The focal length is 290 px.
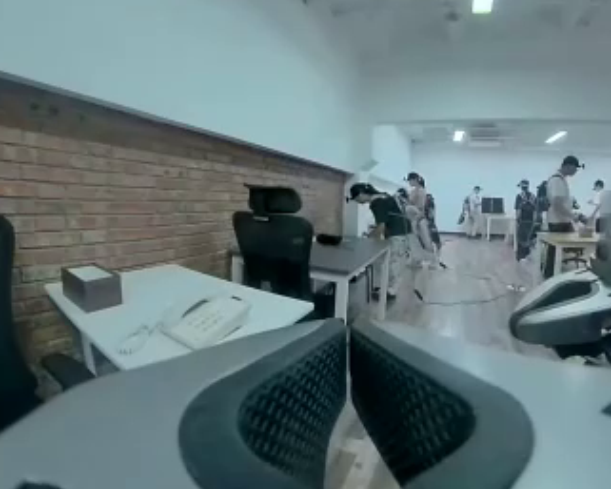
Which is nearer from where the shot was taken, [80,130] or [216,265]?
[80,130]

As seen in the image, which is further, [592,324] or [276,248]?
[276,248]

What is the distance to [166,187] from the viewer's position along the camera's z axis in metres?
1.398

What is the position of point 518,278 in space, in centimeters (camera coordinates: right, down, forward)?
(298.1, 62.5, 352.1)

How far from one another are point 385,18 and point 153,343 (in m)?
3.584

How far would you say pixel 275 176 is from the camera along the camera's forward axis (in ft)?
7.369

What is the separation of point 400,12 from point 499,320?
334.2 centimetres

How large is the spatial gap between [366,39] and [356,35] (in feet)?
0.490

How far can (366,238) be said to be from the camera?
2.652 meters

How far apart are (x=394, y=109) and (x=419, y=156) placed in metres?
2.290

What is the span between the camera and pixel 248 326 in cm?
87.1

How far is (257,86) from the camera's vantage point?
5.492 feet

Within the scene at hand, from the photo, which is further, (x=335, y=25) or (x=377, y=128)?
(x=377, y=128)

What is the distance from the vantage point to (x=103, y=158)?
108.0 centimetres

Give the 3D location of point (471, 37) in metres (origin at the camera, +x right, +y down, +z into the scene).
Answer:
(2.002, -2.456, 2.528)

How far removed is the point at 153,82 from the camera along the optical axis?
106.7 centimetres

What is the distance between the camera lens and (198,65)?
1.243 m

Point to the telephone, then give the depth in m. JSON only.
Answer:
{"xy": [206, 320], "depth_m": 0.778}
